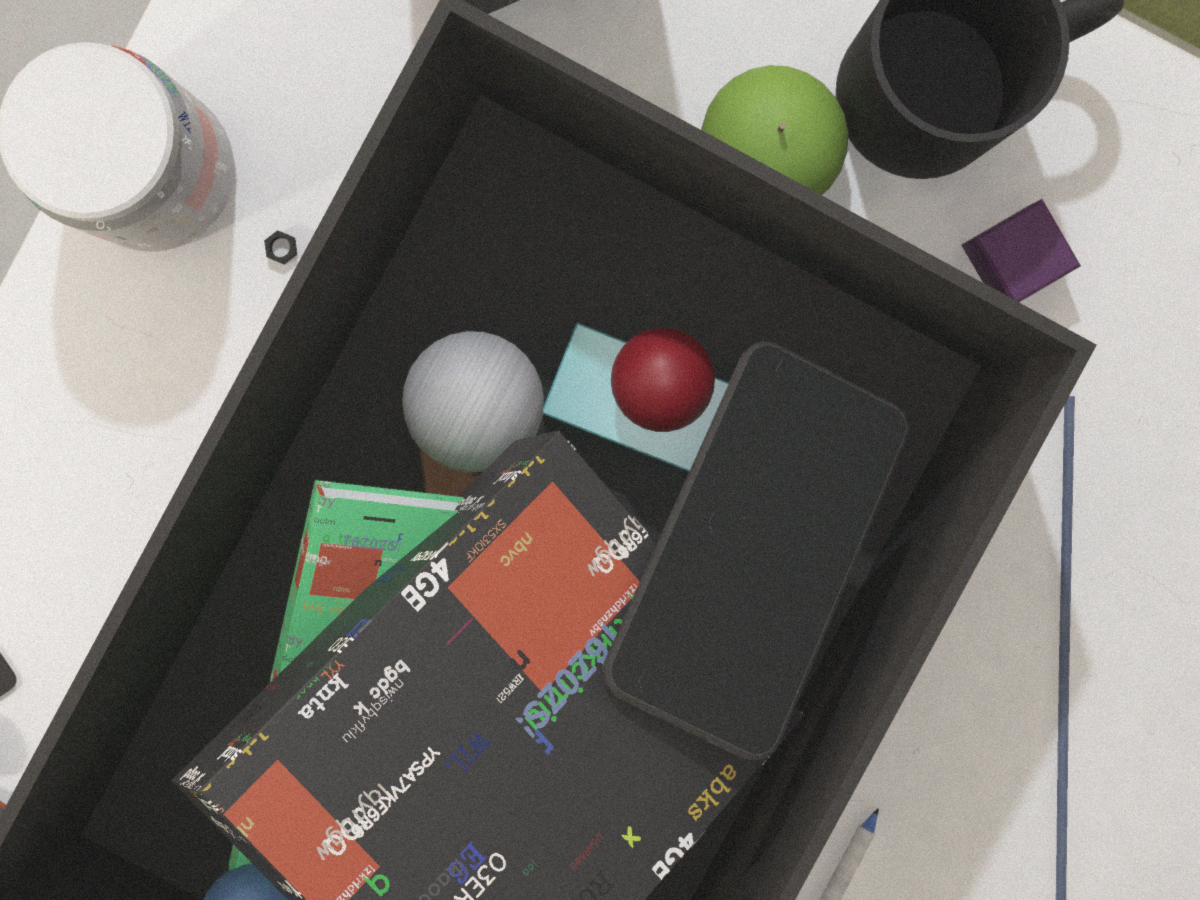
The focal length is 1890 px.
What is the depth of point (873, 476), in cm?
70.9
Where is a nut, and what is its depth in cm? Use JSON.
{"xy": [270, 243], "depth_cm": 82.7}
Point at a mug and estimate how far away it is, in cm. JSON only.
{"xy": [955, 76], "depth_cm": 82.9}
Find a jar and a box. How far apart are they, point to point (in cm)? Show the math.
Jar: pixel (115, 147), depth ≈ 71.9 cm
Box: pixel (473, 718), depth ≈ 66.2 cm
Gap across the image ≈ 25.1 cm
Depth gap = 71.9 - 66.2 = 5.7 cm
Total distance = √(gap across the image² + depth gap²) = √(25.1² + 5.7²) = 25.7 cm
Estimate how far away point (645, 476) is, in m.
0.832
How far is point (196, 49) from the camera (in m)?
0.832
